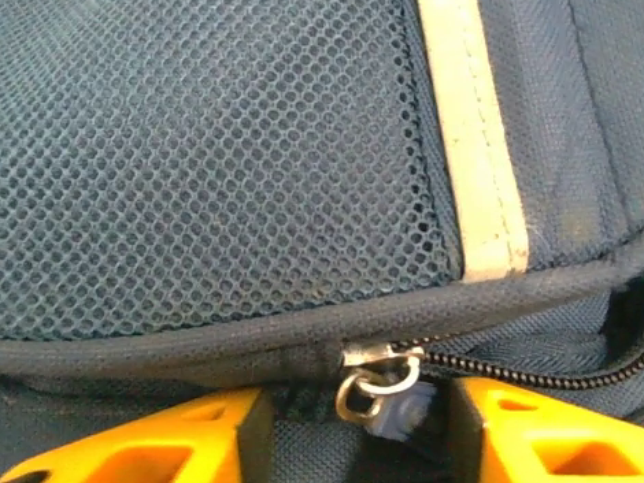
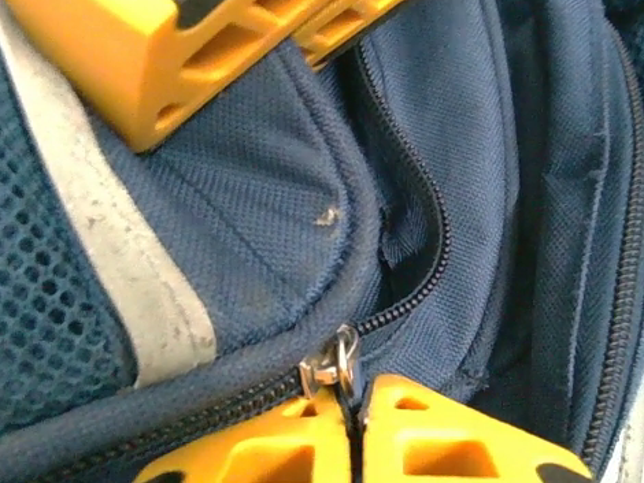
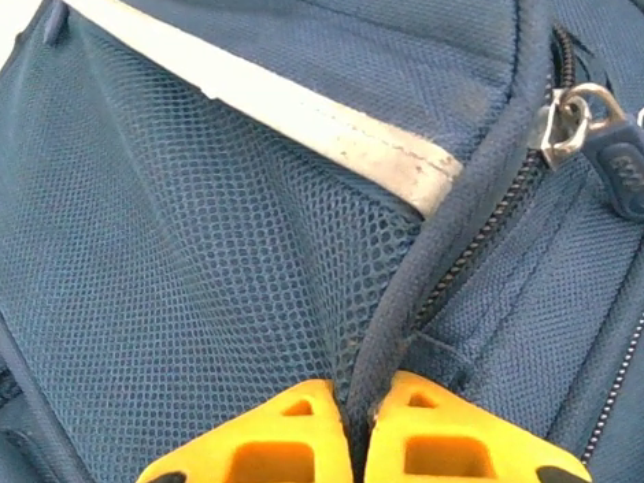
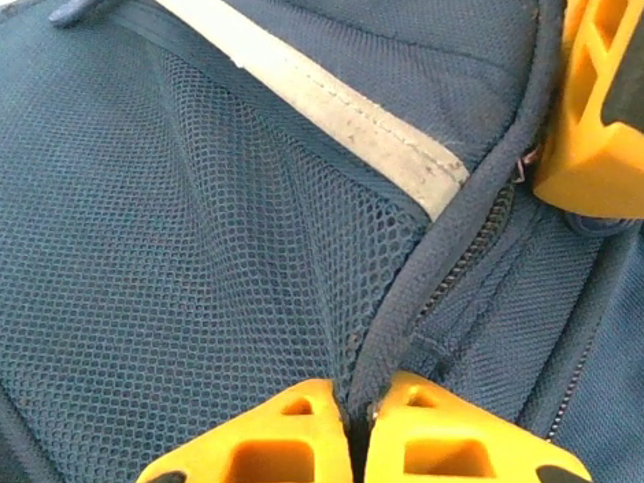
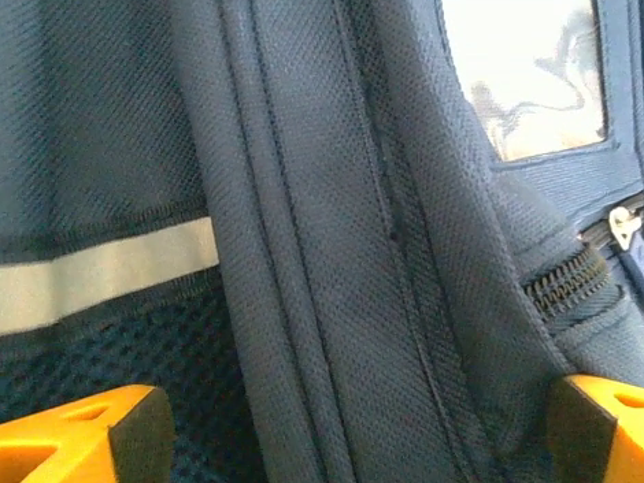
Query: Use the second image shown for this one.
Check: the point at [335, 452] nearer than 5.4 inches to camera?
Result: Yes.
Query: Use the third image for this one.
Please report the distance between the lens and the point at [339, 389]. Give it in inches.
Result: It's roughly 3.3 inches from the lens.
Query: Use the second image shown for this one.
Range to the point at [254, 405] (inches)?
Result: I'd say 3.0 inches.
